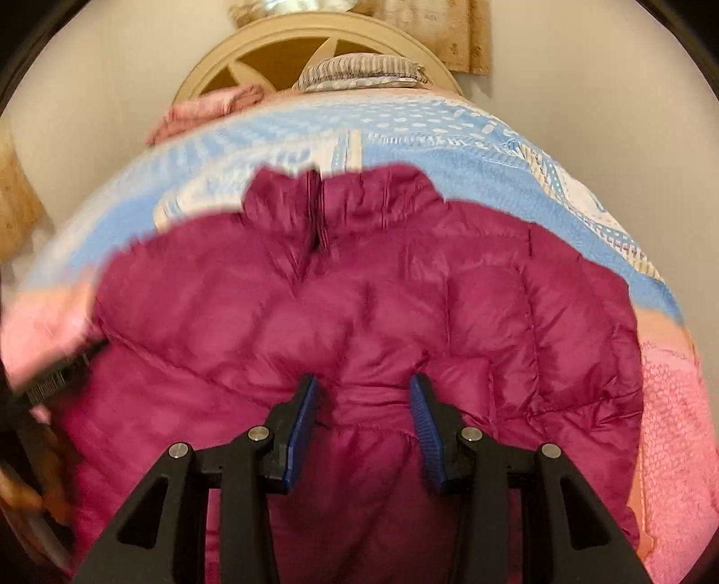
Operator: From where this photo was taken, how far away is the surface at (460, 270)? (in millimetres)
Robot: about 164 millimetres
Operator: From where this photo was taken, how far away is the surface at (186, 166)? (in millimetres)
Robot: about 439 millimetres
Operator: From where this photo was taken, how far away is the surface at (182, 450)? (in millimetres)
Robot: about 62 millimetres
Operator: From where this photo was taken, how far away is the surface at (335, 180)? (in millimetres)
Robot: about 203 millimetres
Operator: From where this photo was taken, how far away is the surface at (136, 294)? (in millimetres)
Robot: about 159 millimetres
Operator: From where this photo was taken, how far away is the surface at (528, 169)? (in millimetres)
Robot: about 315 millimetres
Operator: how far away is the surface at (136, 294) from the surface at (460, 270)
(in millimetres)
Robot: about 232 millimetres
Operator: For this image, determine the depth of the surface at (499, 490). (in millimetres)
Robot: about 51 millimetres
